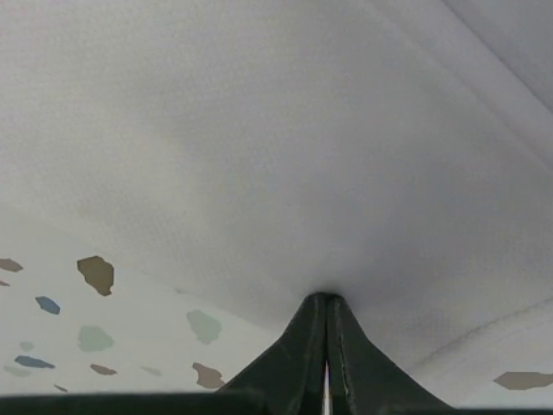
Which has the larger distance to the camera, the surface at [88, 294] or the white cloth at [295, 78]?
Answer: The surface at [88, 294].
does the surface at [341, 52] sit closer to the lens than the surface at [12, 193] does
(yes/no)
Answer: Yes.
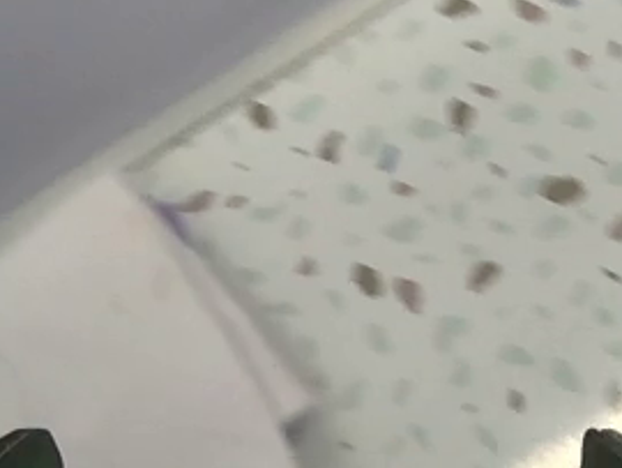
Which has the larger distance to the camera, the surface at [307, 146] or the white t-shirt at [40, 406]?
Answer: The surface at [307, 146].
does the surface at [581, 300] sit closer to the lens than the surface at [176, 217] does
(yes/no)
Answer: Yes.
